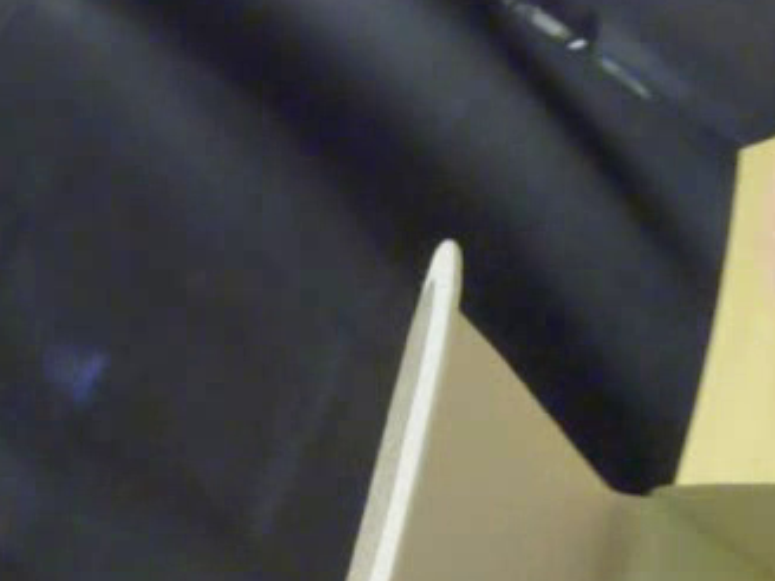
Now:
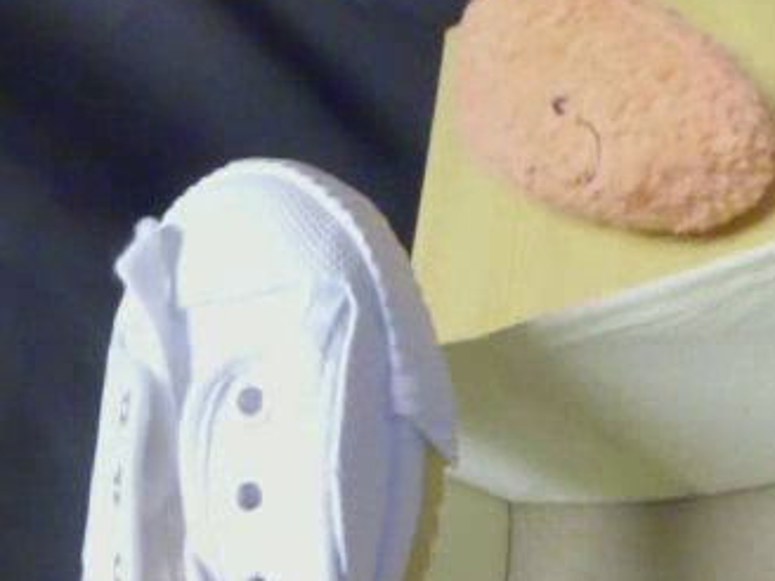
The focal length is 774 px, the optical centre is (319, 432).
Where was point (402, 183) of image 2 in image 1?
[698, 290]
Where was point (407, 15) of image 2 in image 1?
[707, 131]
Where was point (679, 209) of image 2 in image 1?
out of view
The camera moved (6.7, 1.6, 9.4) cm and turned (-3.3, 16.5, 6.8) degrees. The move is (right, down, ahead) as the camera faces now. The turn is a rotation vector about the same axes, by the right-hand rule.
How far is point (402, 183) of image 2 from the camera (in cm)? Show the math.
Match in image 1: (698, 290)
Lens distortion: too large to triangulate
Depth by eye ~ 66.1 cm
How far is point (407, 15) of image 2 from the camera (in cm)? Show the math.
Match in image 1: (707, 131)
Lens distortion: too large to triangulate
Depth by eye ~ 63.7 cm
